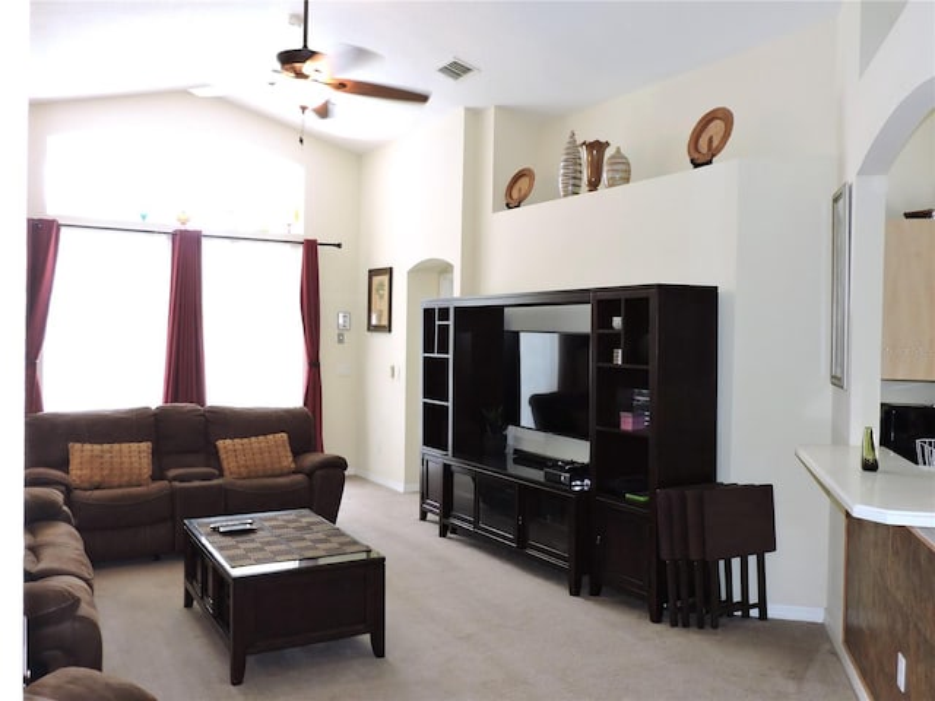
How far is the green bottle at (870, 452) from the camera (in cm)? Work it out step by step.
Endpoints: (869, 426), (869, 472)
Actual span ≈ 18.0 cm
Span in pixels = 472 - 426 = 46 px
Focal length ≈ 840 px
Distance = focal length × actual span / span in pixels = 840 × 18.0 / 46 = 328.7 cm
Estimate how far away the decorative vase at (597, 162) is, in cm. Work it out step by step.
Endpoints: (591, 140), (597, 190)
Actual span ≈ 34.6 cm
Span in pixels = √((597 - 591)² + (190 - 140)²) = 50 px
Distance = focal length × actual span / span in pixels = 840 × 34.6 / 50 = 581.3 cm
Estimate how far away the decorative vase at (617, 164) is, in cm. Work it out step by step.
Endpoints: (617, 146), (617, 186)
Actual span ≈ 26.1 cm
Span in pixels = 186 - 146 = 40 px
Distance = focal length × actual span / span in pixels = 840 × 26.1 / 40 = 548.1 cm
